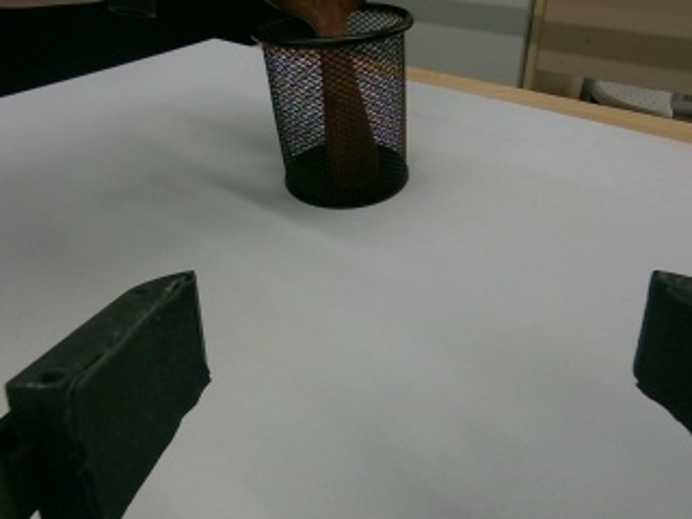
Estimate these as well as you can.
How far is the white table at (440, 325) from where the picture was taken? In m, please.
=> Its depth is about 0.209 metres.
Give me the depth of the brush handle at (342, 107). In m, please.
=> 0.258 metres from the camera.
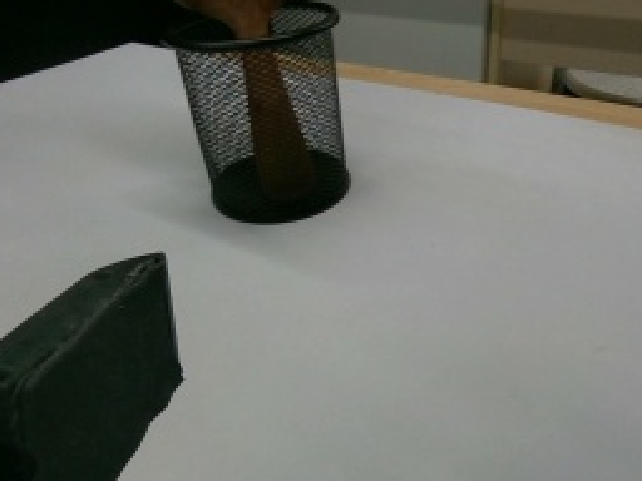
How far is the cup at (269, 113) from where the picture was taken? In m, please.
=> Its depth is about 0.275 metres.
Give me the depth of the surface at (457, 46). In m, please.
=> 1.459 metres from the camera.
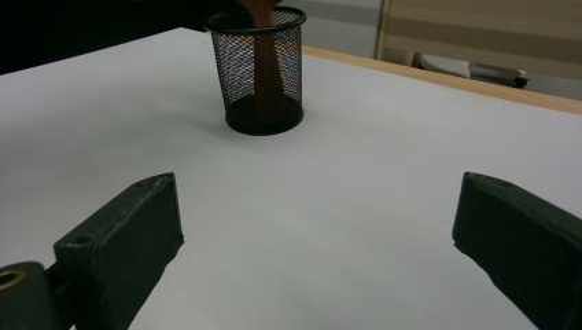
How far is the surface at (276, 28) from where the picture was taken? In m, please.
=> Its depth is about 0.234 metres.
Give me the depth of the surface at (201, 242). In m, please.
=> 0.193 metres from the camera.
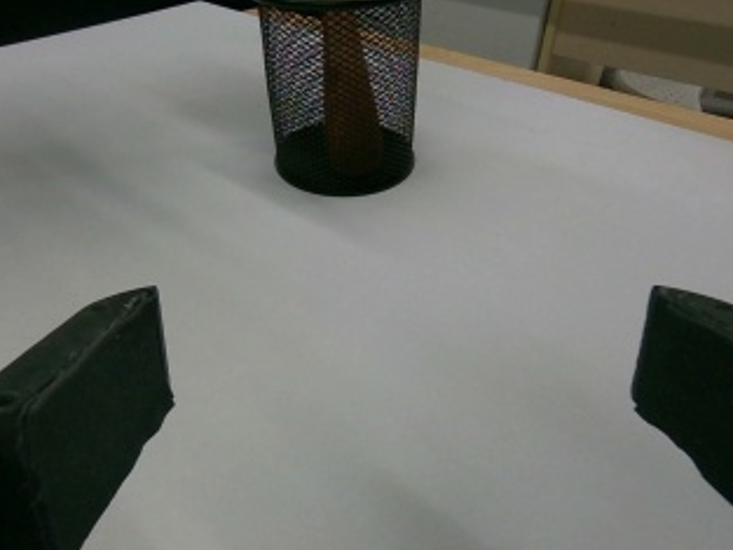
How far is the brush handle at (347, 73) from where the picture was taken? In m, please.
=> Its depth is about 0.242 metres.
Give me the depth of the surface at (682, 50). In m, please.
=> 1.203 metres from the camera.
